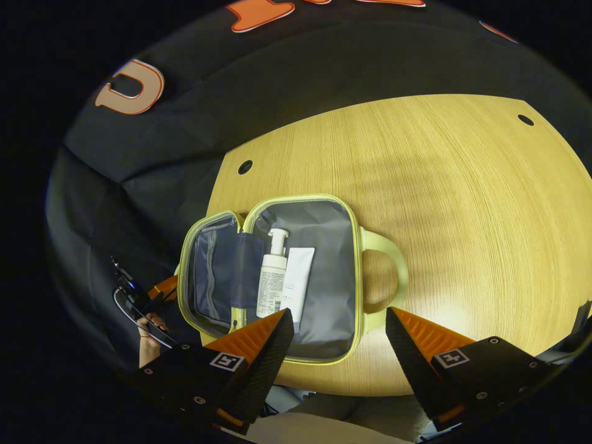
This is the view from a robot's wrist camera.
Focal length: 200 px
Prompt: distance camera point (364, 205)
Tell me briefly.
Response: Roughly 35.3 centimeters from the viewpoint.

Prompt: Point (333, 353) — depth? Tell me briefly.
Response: Somewhere near 22.8 centimeters.

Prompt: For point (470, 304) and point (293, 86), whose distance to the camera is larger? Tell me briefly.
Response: Point (293, 86) is deeper.

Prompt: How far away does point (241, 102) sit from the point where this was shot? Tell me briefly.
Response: 41.1 centimeters, roughly.

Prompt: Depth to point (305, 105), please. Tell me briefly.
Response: Point (305, 105) sits about 44.9 centimeters away.

